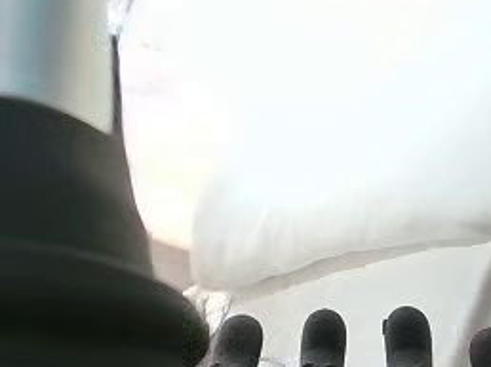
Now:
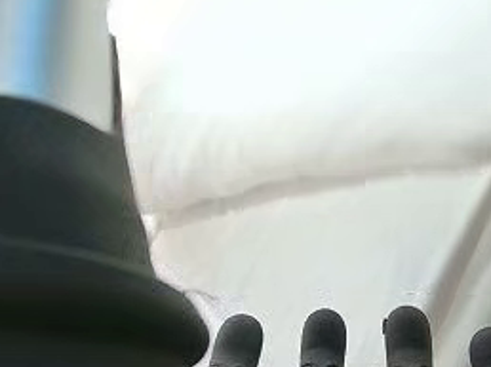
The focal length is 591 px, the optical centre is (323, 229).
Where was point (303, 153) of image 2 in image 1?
[345, 235]
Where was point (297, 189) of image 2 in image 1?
[344, 265]
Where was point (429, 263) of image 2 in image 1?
[453, 324]
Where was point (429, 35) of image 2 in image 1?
[434, 133]
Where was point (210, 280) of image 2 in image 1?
[278, 351]
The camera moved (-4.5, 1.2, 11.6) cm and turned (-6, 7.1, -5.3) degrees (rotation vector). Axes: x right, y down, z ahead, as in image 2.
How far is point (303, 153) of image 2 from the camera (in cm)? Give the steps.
Match in image 1: (345, 235)
Lens distortion: small
With the camera's turn undone = (345, 235) rotated by (6, -7.1, 5.3) degrees = (274, 171)
Parallax in x = 274 − 303 = -29 px
Pixels from centre = 274 − 323 = -49 px
Depth = (focal length × move right − pixels from centre × move ahead) / parallax = (591 × (-4.5) − (-49) × 11.6) / (-29) = (-2659.5 − (-568.4)) / (-29) = -2091.1 / (-29) = 72.1 cm
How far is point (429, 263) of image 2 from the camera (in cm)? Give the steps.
Match in image 1: (453, 324)
Lens distortion: small
With the camera's turn undone = (453, 324) rotated by (6, -7.1, 5.3) degrees = (371, 268)
Parallax in x = 371 − 429 = -58 px
Pixels from centre = 371 − 323 = 48 px
Depth = (focal length × move right − pixels from centre × move ahead) / parallax = (591 × (-4.5) − 48 × 11.6) / (-58) = (-2659.5 − 556.8) / (-58) = -3216.3 / (-58) = 55.5 cm
